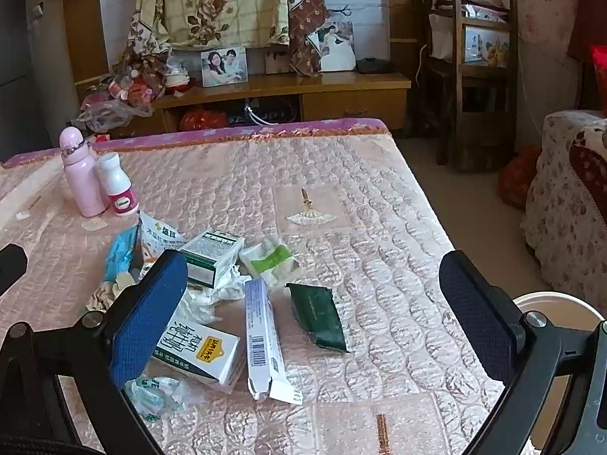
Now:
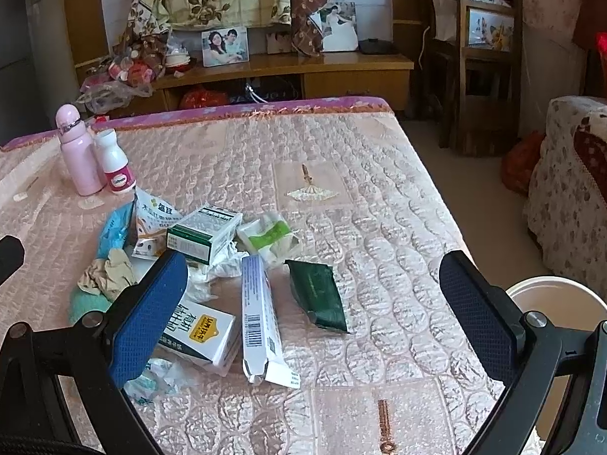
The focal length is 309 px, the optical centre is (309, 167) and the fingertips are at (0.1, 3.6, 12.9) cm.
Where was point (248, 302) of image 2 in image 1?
[251, 324]
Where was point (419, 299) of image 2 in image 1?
[416, 319]
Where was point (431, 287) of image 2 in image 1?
[427, 307]
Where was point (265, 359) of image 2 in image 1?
[268, 377]
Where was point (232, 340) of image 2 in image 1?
[237, 360]
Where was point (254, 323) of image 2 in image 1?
[258, 344]
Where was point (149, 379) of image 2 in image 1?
[157, 396]
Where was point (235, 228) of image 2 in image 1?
[237, 253]
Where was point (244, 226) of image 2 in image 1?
[246, 250]
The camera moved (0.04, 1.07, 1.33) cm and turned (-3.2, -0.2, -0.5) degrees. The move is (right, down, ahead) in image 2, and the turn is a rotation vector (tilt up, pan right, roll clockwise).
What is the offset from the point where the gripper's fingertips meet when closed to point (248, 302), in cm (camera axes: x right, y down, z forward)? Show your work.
Match in image 1: (251, 324)
Lens distortion: too large to triangulate
Depth ~ 23.2 cm
Right of the camera ~ -5.0 cm
Down from the camera ~ 11.1 cm
Offset = (right, down, depth) - fingertips = (-5.0, 11.1, 23.2) - (0.1, 3.6, 12.9) = (-5.1, 7.5, 10.3) cm
Between the fingers? no
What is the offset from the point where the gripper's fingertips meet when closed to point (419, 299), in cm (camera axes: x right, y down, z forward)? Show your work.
Match in image 1: (416, 319)
Lens distortion: too large to triangulate
Depth ~ 27.1 cm
Right of the camera ~ 10.9 cm
Down from the camera ~ 13.1 cm
Offset = (right, down, depth) - fingertips = (10.9, 13.1, 27.1) - (0.1, 3.6, 12.9) = (10.8, 9.5, 14.2) cm
Between the fingers? no
